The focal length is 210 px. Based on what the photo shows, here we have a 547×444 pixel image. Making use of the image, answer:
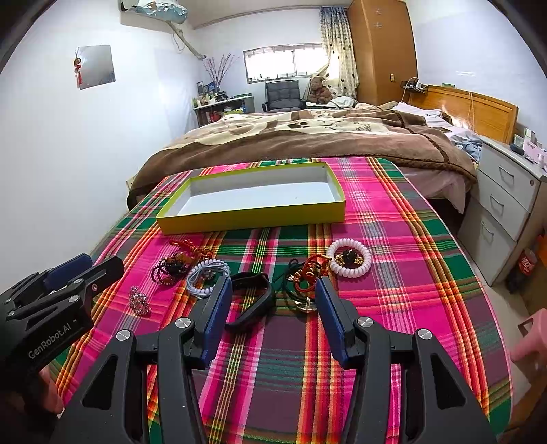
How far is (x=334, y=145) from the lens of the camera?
77.6 cm

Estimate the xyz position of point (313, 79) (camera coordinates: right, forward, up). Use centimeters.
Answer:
(54.8, 221.6, 196.3)

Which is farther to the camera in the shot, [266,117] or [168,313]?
[266,117]

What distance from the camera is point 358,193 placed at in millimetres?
336

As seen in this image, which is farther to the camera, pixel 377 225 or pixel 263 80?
pixel 263 80

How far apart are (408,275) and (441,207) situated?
3.492ft

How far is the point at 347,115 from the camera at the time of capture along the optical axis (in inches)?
48.56

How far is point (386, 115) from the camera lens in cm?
110.0

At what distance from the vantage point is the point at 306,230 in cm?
27.3

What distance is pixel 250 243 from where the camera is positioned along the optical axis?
26.7 centimetres

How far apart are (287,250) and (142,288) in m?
0.19

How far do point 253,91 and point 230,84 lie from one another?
1.195ft

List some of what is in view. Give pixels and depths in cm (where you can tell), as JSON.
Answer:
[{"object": "pale coil band", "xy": [202, 274]}, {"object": "rhinestone clip", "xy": [139, 301], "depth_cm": 20.2}, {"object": "red cord charm", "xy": [309, 269]}, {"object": "shallow yellow box", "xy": [253, 213], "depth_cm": 27.3}, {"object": "dark bead bracelet", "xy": [169, 268]}, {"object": "black band", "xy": [253, 301]}]

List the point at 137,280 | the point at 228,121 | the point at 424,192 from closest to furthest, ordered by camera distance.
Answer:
the point at 137,280 → the point at 424,192 → the point at 228,121

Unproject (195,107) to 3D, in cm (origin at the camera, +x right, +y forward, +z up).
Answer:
(-101.1, 232.8, 161.4)

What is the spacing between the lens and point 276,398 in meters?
0.12

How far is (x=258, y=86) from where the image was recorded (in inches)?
98.13

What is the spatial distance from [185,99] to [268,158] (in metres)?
2.21
